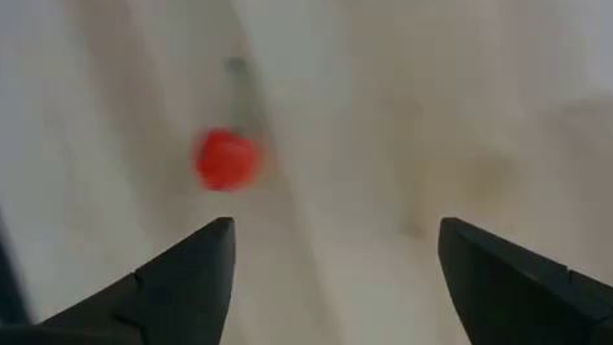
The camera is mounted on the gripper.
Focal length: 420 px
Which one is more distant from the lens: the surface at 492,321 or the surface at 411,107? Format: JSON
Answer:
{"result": "surface at 411,107"}
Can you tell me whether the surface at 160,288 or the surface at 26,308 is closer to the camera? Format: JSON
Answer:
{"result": "surface at 160,288"}
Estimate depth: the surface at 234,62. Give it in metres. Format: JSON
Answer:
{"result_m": 0.175}
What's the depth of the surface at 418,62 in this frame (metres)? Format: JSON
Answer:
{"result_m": 0.166}
